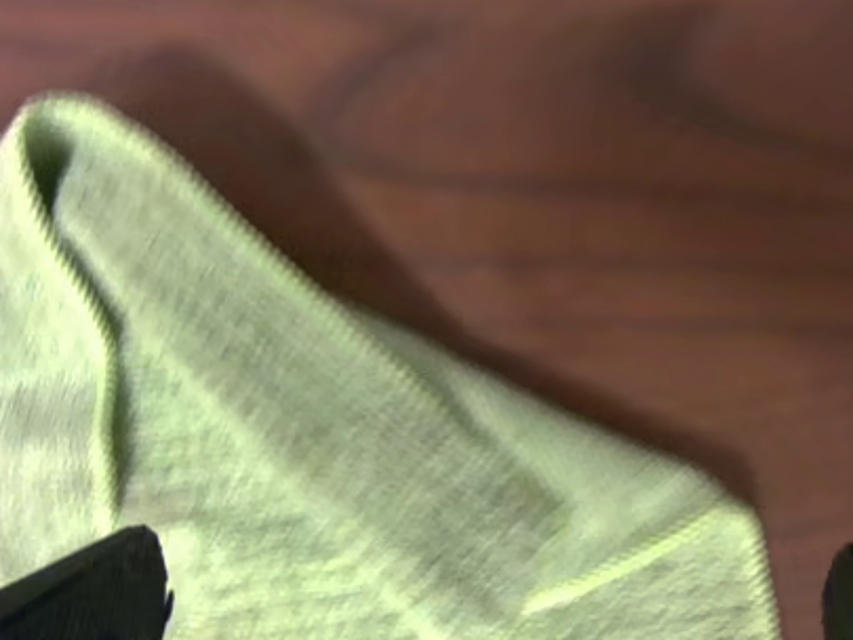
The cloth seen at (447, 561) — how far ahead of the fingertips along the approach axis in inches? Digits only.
2.9
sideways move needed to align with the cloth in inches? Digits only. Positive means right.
-0.5
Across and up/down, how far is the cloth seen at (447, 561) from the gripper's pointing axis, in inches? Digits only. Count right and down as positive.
-0.5, 2.4
